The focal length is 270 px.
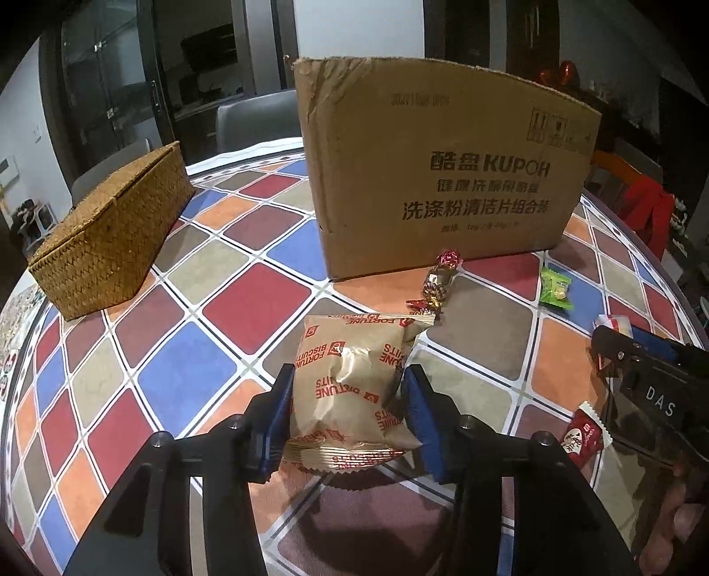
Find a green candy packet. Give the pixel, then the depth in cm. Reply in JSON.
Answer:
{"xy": [555, 293], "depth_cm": 16.6}

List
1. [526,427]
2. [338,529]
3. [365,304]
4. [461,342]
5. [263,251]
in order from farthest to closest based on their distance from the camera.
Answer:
[263,251] > [365,304] > [461,342] > [526,427] > [338,529]

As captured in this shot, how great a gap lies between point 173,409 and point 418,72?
238 millimetres

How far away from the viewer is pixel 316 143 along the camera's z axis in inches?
4.80

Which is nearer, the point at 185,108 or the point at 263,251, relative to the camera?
the point at 263,251

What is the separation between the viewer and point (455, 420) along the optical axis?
75 mm

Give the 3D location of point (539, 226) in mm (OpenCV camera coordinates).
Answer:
(164, -65, 190)

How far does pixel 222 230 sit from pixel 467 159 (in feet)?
0.82

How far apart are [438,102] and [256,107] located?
3.069 feet

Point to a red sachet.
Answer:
(583, 437)

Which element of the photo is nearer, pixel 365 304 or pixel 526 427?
pixel 526 427

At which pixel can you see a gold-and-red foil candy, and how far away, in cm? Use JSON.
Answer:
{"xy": [437, 286], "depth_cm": 17.2}

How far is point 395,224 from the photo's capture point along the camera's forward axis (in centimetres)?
16.9

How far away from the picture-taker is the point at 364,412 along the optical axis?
0.278 feet

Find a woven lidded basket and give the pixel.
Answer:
[111, 239]

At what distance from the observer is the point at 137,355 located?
16.5cm

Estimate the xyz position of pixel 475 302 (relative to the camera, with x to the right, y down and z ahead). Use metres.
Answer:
(0.089, 0.001, 0.181)

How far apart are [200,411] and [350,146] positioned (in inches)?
6.80

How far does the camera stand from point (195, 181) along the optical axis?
40.8cm

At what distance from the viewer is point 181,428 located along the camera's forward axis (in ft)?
0.42

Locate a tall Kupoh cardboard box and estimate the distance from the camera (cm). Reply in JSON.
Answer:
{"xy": [443, 169], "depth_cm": 14.1}

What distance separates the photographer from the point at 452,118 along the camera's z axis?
0.12 meters
